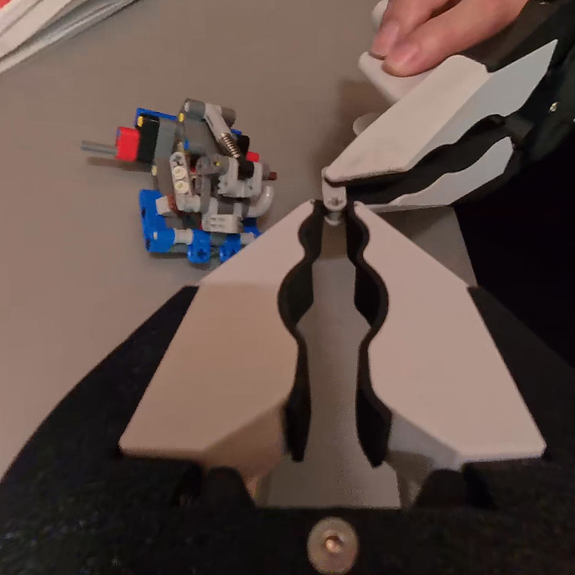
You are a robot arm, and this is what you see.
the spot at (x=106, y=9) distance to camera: 23.8 centimeters.
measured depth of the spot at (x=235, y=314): 9.2 centimeters.
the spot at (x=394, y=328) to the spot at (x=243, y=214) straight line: 13.0 centimeters.
